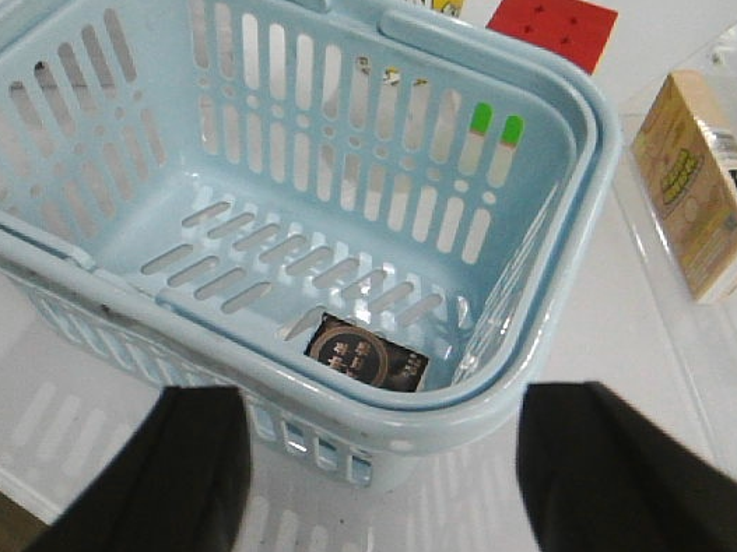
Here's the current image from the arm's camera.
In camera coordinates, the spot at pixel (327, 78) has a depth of 43.1 centimeters.
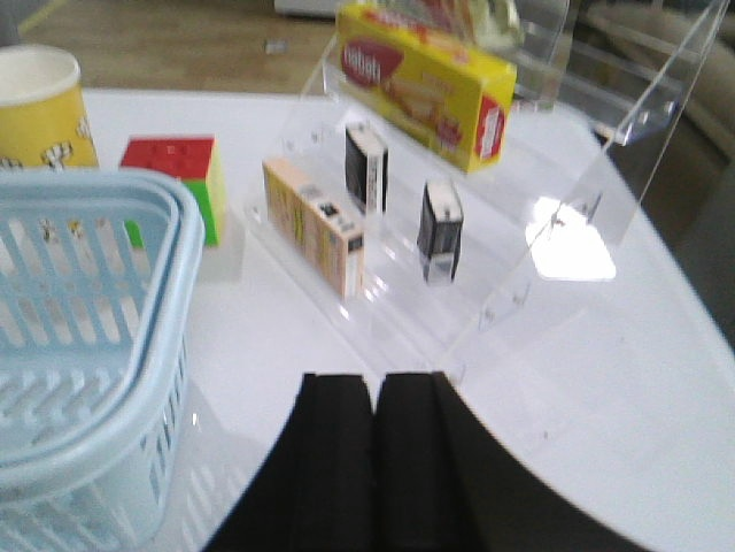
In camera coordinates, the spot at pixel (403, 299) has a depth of 56.1 centimeters.
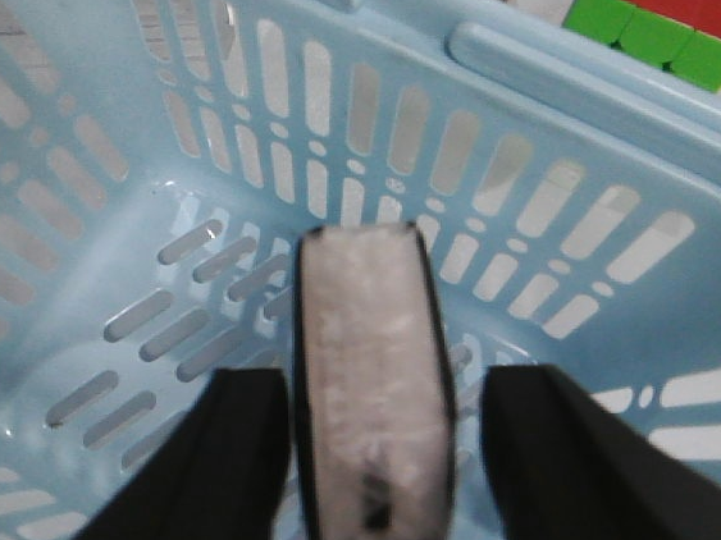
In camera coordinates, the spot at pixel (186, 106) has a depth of 29.6 centimeters.
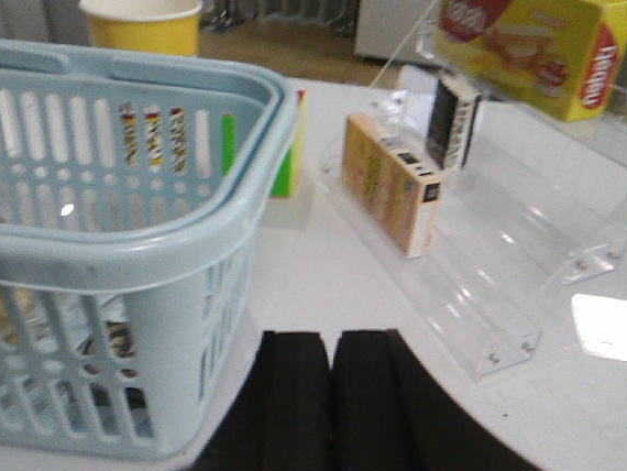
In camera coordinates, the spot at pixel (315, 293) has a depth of 47.1 centimeters.
